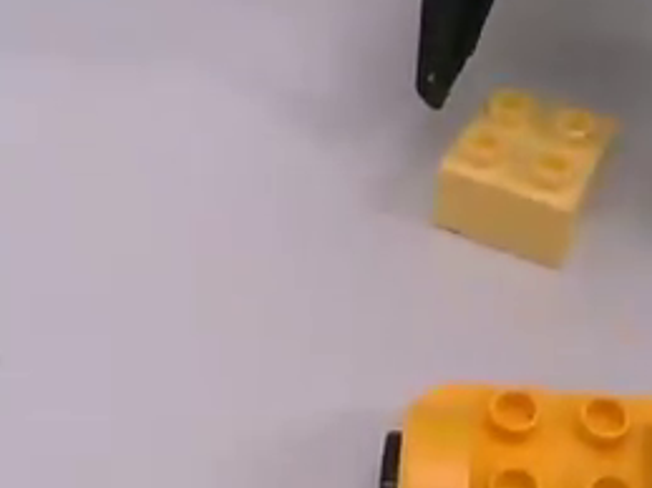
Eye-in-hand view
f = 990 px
To fit around the yellow block at (x=519, y=169), the fingers should spread 3.2 cm.
